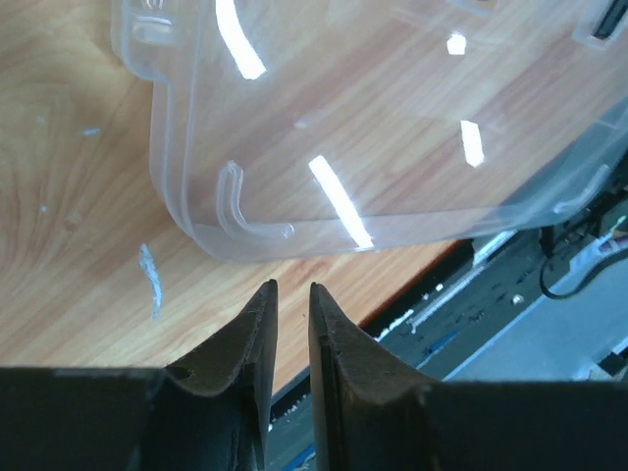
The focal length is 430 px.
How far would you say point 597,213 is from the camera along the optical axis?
0.931 feet

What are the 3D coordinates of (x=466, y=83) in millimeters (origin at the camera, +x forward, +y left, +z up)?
(163, -58, 57)

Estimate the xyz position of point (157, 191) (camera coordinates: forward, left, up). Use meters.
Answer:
(0.123, 0.046, 0.013)

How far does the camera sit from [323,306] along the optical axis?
0.373ft

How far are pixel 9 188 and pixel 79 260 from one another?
29 millimetres

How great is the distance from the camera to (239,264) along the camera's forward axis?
0.514 ft

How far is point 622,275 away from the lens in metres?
0.438

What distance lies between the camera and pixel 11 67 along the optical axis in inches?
3.47

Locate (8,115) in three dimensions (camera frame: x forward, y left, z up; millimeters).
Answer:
(93, 70, 27)

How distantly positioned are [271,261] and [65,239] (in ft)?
0.237

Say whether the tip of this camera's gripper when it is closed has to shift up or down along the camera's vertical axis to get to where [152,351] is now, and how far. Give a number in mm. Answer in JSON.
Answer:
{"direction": "down", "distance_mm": 26}

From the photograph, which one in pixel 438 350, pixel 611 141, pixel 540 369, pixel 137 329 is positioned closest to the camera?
pixel 137 329

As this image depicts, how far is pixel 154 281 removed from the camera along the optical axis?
141 millimetres

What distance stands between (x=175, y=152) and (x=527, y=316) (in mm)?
330

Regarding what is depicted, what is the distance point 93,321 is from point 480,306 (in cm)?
24.0

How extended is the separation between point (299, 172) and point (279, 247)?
0.104ft

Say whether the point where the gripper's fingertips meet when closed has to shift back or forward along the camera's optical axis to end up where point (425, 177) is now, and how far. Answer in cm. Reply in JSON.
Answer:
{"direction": "forward", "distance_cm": 3.3}

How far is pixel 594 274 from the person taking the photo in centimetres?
36.3

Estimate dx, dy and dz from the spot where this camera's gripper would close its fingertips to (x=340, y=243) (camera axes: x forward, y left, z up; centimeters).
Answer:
(3.0, -1.9, 1.5)

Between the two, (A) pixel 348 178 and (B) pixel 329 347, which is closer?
(B) pixel 329 347

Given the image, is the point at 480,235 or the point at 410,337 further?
the point at 410,337

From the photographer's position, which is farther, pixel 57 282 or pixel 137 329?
pixel 137 329

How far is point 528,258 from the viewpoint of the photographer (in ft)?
0.932

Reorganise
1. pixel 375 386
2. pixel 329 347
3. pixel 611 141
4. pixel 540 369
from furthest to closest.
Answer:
pixel 540 369, pixel 611 141, pixel 329 347, pixel 375 386

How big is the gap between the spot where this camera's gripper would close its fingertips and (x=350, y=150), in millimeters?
53

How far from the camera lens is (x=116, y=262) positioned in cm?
12.9
